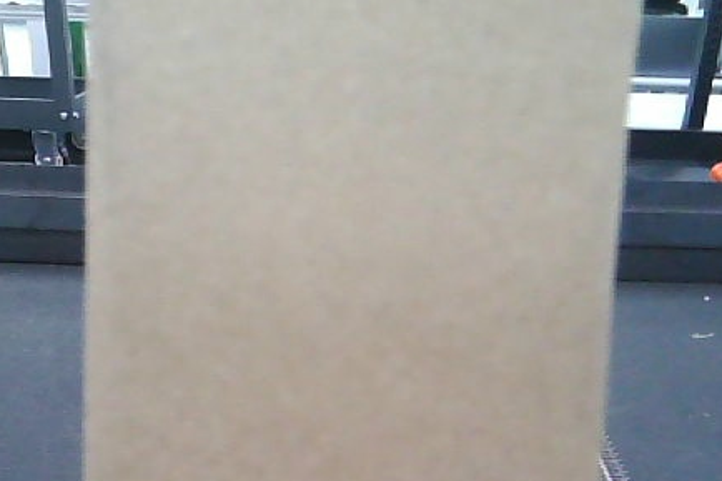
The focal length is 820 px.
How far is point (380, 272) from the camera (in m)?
0.075
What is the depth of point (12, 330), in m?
0.793
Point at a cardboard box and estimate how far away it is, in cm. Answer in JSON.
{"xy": [350, 320], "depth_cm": 7.6}
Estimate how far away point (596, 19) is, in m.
0.077
